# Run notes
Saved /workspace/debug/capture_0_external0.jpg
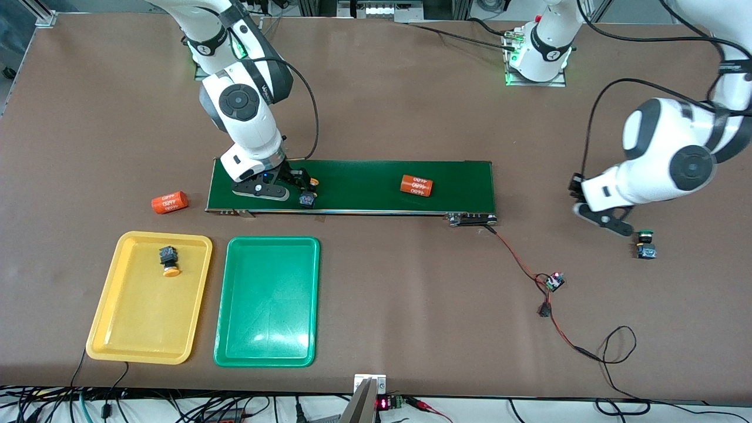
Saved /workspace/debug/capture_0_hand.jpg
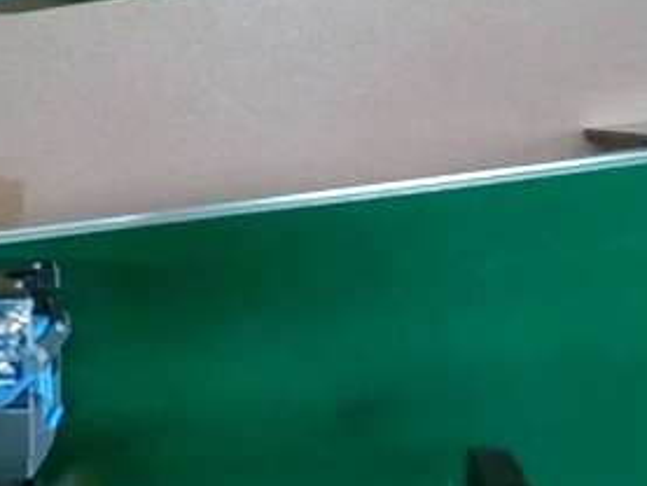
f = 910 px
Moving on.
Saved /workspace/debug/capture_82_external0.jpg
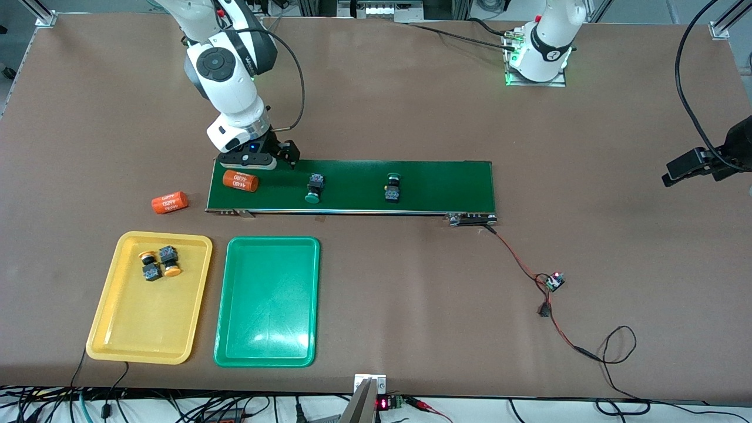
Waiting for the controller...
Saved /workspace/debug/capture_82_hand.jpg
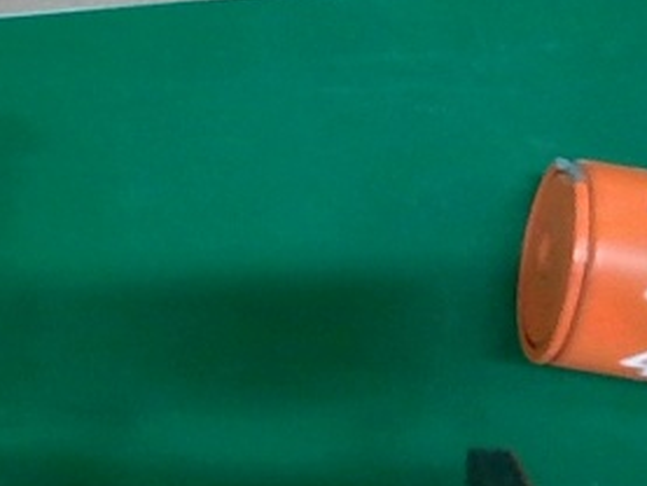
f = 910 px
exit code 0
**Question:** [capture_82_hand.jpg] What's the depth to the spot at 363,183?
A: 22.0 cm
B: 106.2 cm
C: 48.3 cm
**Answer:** A

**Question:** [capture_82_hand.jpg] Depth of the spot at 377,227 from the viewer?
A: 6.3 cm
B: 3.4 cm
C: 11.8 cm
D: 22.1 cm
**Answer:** D

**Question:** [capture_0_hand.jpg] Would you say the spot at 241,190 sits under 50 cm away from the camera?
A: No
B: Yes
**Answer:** B

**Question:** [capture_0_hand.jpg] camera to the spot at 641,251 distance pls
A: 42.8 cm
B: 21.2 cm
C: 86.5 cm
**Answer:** B

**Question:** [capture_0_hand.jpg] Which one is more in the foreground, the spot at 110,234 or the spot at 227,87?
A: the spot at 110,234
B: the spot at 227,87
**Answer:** A

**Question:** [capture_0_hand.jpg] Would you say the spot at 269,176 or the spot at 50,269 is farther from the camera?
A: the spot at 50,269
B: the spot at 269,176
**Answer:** B

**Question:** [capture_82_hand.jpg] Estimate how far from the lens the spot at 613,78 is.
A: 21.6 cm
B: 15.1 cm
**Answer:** A

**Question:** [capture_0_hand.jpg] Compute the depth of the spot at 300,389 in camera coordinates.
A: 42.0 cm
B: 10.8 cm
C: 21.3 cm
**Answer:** C

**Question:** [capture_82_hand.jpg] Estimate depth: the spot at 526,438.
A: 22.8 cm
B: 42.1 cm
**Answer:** A

